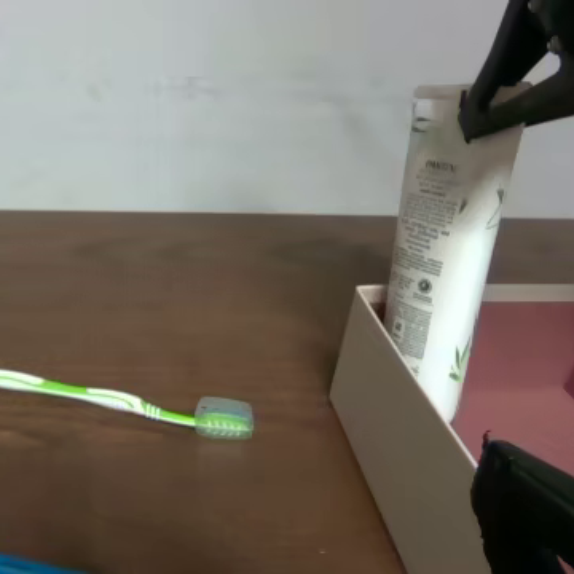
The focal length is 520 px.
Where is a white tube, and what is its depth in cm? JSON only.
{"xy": [456, 169], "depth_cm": 24.7}
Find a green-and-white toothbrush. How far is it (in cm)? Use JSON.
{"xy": [222, 421], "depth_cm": 31.9}
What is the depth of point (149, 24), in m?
0.51
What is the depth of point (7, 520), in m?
0.27
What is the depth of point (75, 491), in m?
0.28
